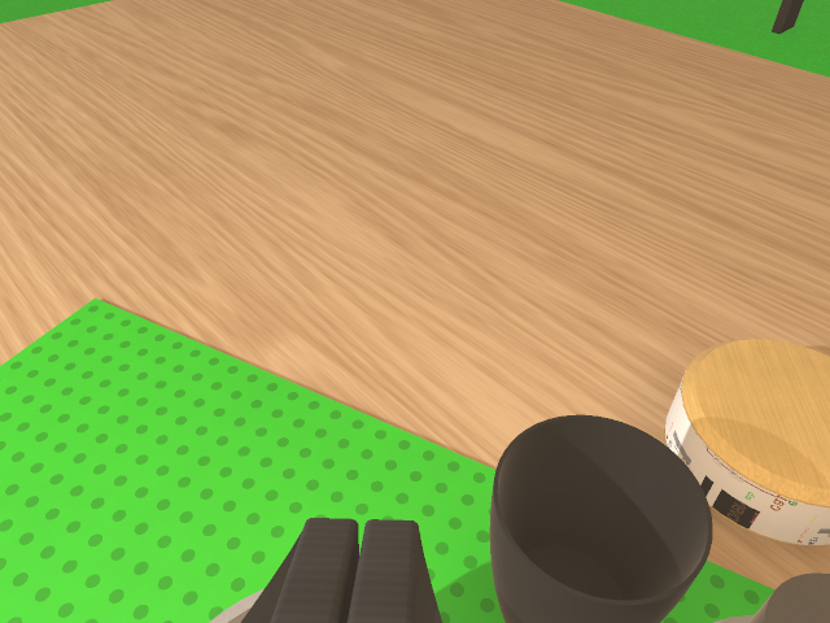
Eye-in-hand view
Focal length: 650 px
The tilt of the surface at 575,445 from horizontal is 87 degrees.
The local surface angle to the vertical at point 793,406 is 90 degrees.
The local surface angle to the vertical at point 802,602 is 90 degrees.
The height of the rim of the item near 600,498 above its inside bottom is 6.5 cm.
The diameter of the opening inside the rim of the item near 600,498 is 5.8 cm.
